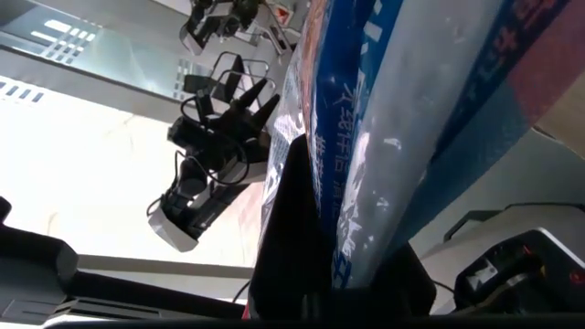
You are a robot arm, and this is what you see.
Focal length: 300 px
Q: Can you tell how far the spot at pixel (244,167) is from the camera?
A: 0.609 m
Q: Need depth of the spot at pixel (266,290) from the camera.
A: 0.069 m
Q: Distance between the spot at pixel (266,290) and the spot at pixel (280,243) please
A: 0.012 m
